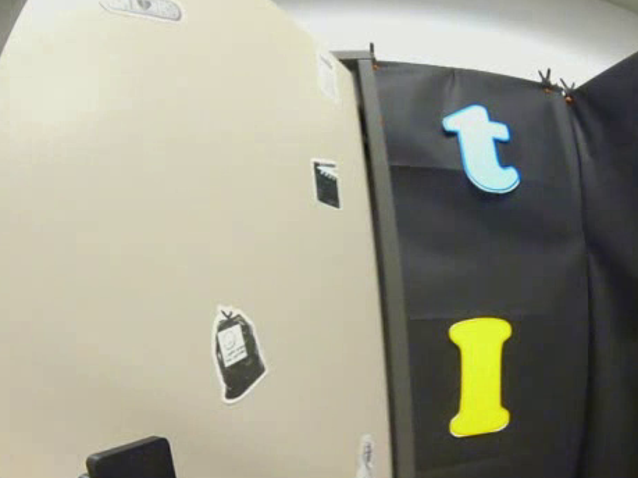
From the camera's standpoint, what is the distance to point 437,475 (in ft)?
2.692

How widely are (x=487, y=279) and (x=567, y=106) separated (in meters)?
0.610

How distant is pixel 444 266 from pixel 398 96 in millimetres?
451

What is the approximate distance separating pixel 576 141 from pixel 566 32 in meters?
0.511

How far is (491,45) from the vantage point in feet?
3.596

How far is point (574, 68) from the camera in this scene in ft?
3.630

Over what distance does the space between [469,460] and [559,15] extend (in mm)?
1528

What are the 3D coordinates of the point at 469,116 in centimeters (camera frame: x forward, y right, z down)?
(99.7, 34.1, -34.4)

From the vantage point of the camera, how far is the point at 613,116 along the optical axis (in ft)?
2.929

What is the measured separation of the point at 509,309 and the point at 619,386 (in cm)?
35.2

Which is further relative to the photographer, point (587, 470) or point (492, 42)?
point (492, 42)

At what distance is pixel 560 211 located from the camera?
3.186 ft

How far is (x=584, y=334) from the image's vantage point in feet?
2.997

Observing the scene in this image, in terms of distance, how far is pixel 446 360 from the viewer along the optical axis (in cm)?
87.5

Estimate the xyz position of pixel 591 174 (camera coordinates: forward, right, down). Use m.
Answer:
(0.979, 0.661, -0.217)

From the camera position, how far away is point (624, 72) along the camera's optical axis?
2.731 feet

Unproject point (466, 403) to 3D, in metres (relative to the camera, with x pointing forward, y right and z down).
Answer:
(0.861, 0.313, 0.387)

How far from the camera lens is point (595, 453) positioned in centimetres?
81.4

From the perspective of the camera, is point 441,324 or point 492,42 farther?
point 492,42

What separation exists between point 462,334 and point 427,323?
8.3 centimetres

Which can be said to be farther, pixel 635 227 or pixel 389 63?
pixel 389 63
